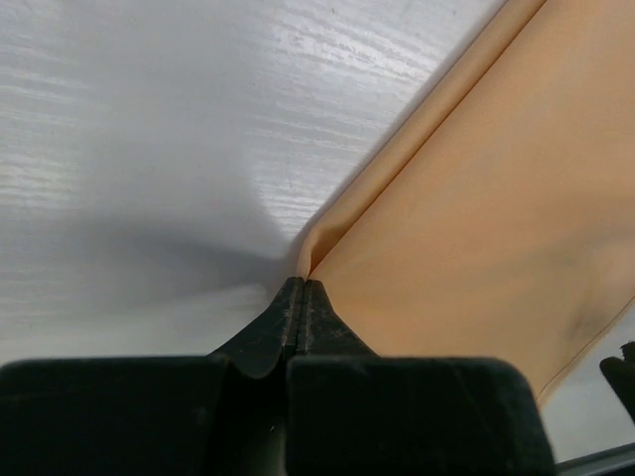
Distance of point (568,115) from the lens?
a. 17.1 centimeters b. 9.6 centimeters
a. 17.1 centimeters
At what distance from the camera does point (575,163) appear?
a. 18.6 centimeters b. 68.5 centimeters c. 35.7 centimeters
a. 18.6 centimeters
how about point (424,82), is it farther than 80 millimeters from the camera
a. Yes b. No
a. Yes
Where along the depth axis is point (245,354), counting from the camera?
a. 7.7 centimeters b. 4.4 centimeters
a. 7.7 centimeters
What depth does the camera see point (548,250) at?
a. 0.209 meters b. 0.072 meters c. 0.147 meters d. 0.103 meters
a. 0.209 meters
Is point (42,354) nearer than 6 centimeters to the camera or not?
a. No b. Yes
a. No
